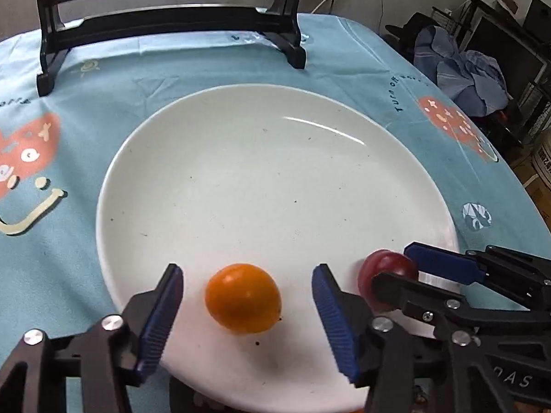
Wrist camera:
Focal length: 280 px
Q: Were the photo reflected across its vertical midline, where would the red tomato at (x=383, y=260) end up, left or right?
A: left
Q: Going by the picture, should the red tomato at (x=383, y=260) be shifted left or right to make it more off-centre?
A: right
